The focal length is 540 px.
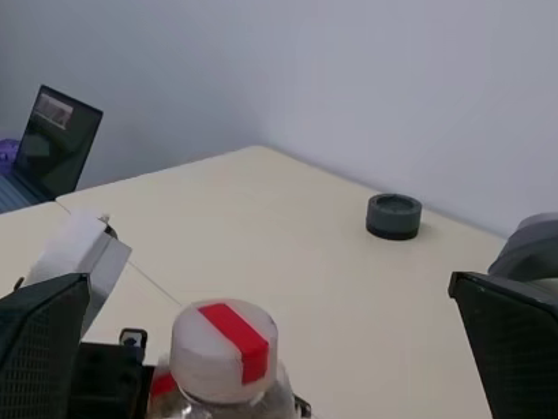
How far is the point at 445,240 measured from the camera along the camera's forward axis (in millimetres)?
625

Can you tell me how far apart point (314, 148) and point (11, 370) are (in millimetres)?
762

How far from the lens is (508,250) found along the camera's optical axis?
1.658 ft

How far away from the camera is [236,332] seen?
0.581 feet

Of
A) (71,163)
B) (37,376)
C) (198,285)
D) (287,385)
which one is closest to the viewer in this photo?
(37,376)

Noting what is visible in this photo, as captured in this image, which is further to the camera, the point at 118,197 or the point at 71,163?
the point at 71,163

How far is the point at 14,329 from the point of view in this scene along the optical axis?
0.068 m

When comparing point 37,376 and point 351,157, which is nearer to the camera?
point 37,376

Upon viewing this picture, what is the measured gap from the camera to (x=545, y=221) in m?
0.489

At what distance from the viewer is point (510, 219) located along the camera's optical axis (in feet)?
2.077

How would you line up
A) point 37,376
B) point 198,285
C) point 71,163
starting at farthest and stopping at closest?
point 71,163 → point 198,285 → point 37,376

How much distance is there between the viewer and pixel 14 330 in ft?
0.223

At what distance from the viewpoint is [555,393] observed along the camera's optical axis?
2.99 inches

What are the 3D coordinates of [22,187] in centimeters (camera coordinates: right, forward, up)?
(-47.6, 95.1, 4.1)

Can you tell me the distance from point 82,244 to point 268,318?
69mm

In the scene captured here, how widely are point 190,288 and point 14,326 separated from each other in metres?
0.452

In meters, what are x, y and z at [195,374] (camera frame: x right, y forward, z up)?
(-0.027, 0.172, -0.054)

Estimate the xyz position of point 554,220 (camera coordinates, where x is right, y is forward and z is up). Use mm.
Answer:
(234, 485, -10)

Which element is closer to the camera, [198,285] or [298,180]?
[198,285]

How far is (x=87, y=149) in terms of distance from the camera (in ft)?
2.901

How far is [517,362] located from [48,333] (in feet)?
0.236

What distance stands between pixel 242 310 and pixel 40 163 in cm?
90.0

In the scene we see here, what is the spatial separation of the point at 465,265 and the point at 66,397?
1.782 feet
